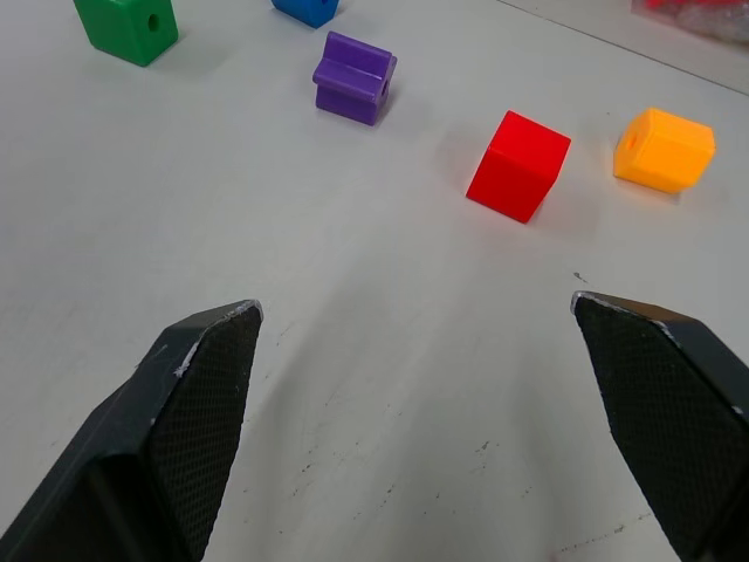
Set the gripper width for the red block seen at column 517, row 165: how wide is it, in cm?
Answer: 2.9 cm
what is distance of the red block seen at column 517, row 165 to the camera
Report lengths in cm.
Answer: I'd say 18.3 cm.
